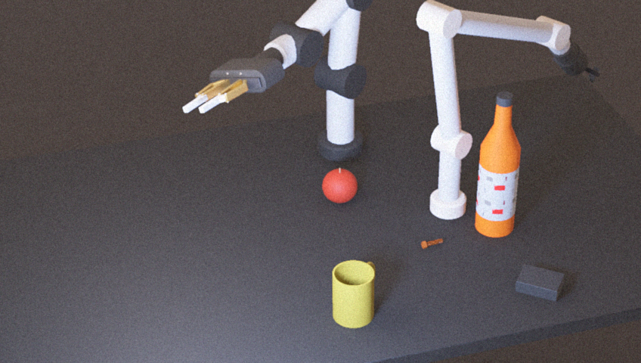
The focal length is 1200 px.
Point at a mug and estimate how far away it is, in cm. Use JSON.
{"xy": [353, 293], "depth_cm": 211.3}
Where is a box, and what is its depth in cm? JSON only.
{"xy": [540, 282], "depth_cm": 221.9}
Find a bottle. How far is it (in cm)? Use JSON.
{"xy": [498, 173], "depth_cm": 229.1}
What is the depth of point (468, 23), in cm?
219.8
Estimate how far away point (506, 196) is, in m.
2.323
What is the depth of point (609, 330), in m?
3.119
